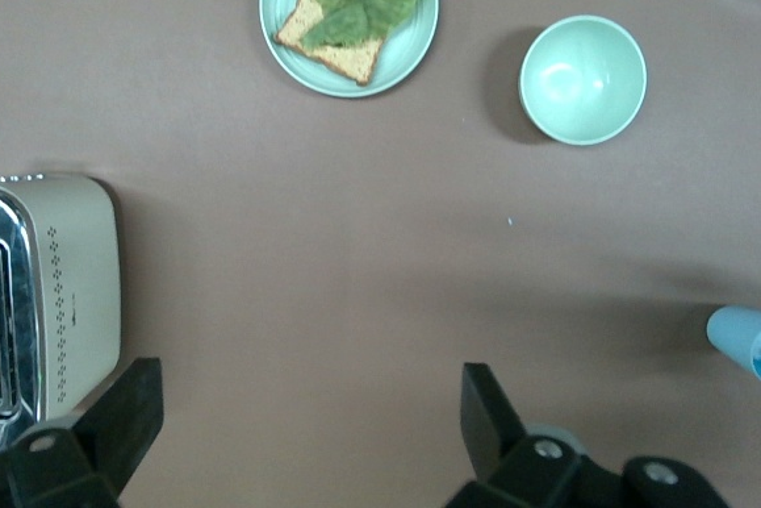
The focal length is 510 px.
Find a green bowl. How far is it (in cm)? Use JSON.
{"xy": [584, 70], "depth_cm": 57.5}
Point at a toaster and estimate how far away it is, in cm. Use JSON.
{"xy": [20, 287], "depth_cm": 44.3}
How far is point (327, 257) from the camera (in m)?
0.61
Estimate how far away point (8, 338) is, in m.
0.45
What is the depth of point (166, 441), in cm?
63.4
